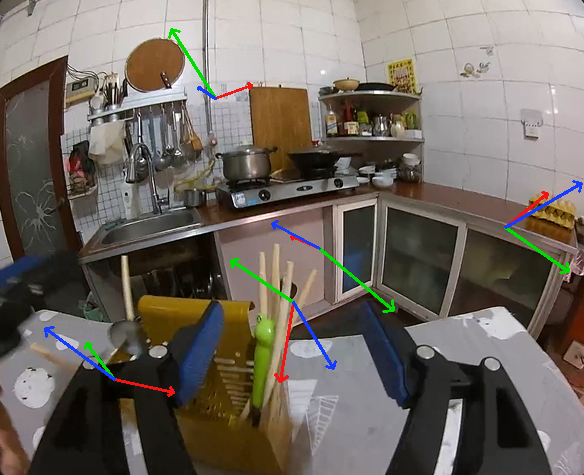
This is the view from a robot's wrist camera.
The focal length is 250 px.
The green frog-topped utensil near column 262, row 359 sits 15.6 centimeters from the camera.
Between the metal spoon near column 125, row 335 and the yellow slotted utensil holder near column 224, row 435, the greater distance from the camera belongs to the metal spoon.
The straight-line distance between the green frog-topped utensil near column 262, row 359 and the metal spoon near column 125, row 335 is 13.7 centimeters.
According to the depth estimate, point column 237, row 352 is 19.0 centimeters from the camera.
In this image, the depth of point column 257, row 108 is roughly 142.9 centimeters.
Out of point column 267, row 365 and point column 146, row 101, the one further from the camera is point column 146, row 101.
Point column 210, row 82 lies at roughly 125.1 centimeters from the camera.
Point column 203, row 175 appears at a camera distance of 138.0 centimeters.
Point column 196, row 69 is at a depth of 117.7 centimeters.
